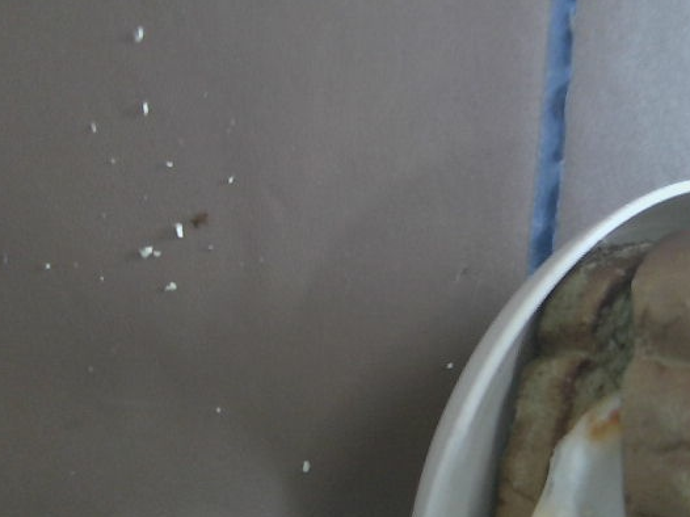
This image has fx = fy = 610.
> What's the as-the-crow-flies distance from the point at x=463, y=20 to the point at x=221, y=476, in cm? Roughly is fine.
about 17 cm
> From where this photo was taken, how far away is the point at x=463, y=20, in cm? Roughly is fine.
about 21 cm
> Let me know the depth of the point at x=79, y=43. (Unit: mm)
about 176 mm
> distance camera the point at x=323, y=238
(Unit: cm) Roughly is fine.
about 20 cm
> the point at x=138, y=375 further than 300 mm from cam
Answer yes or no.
no
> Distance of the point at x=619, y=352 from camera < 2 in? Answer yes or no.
no
